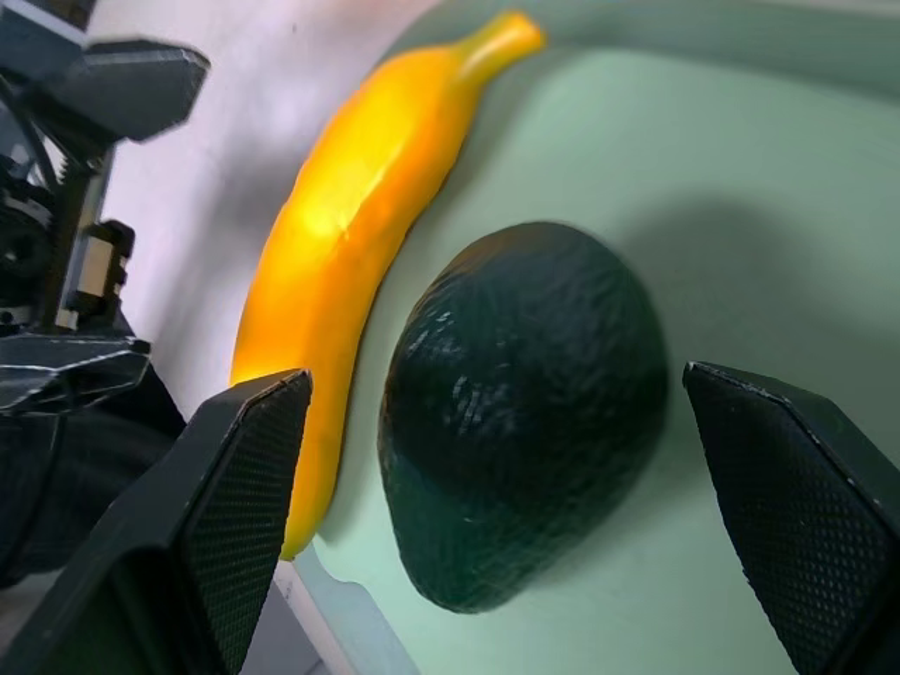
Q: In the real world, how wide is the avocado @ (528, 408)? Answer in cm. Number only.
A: 6.8
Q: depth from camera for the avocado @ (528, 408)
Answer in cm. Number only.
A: 9.3
